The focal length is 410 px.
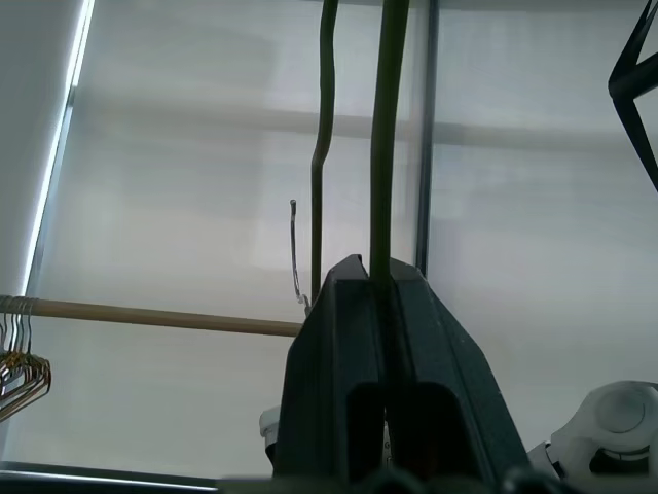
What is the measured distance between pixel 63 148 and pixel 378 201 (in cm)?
145.4

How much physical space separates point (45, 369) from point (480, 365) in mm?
914

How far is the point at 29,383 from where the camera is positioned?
2.422ft

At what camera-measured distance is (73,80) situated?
48.44 inches

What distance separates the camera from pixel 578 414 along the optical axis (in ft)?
1.120

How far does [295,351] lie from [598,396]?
0.355 metres

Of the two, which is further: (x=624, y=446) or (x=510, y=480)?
(x=624, y=446)

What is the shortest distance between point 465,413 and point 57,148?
4.866 ft

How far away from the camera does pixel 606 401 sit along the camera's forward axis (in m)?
0.319

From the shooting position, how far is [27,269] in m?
1.231

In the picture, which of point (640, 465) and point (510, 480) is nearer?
point (510, 480)

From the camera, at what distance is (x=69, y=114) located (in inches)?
48.59

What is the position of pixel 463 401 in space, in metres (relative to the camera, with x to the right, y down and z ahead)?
(0.020, 0.024, 0.061)

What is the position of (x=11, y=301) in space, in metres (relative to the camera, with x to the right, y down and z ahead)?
(-0.513, 0.089, 0.648)

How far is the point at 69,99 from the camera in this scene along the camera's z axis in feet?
4.048

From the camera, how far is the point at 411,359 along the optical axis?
0.209ft

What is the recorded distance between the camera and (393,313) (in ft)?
0.234

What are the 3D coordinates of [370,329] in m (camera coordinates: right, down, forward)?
(0.007, 0.014, 0.068)

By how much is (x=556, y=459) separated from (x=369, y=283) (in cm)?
37.9

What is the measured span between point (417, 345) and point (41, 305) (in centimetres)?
76.7
